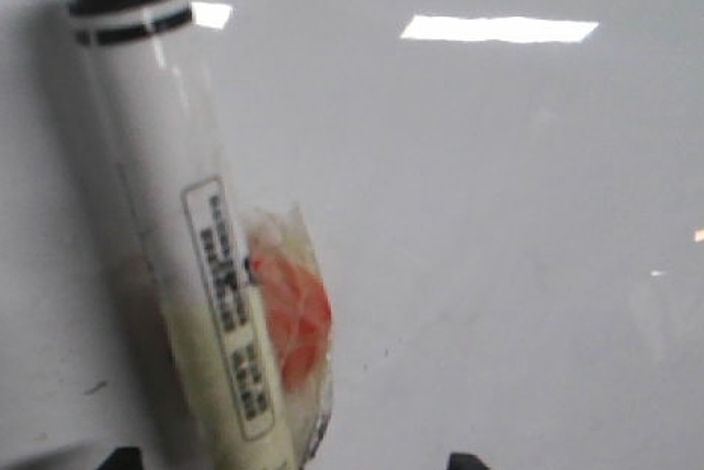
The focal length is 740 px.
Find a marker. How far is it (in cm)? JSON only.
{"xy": [133, 27], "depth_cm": 9.4}
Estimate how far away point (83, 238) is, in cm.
12.1
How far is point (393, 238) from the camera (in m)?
0.152
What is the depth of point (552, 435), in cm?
20.8
